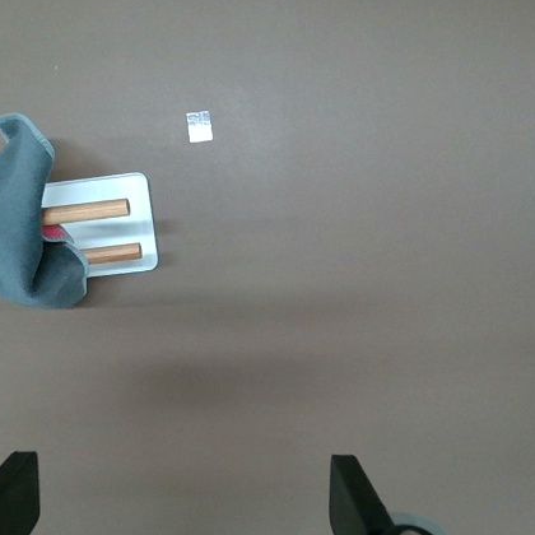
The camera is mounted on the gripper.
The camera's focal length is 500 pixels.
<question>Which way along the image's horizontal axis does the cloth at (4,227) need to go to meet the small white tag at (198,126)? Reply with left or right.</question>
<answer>Right.</answer>
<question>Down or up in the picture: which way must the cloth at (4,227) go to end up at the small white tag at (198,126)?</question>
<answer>Up.</answer>
